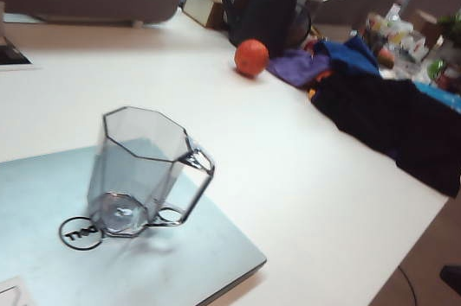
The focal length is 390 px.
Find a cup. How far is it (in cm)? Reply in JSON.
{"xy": [154, 144], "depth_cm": 37.4}
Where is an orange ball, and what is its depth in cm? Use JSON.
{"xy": [252, 54], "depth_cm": 85.4}
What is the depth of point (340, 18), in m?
1.488
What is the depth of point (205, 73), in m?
0.822
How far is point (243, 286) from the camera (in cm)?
40.8
